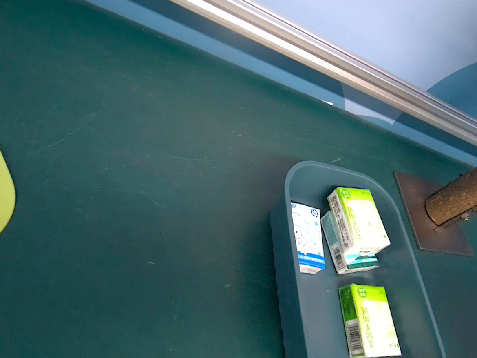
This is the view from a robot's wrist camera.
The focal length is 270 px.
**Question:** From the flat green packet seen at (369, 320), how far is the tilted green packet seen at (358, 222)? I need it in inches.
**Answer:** 3.8 in.

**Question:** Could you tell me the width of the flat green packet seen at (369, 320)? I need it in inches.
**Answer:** 2.2 in.

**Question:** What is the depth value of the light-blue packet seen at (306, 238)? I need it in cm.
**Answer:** 30.0 cm.

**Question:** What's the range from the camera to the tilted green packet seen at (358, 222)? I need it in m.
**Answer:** 0.305 m.

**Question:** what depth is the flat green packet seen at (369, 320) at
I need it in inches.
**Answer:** 11.3 in.

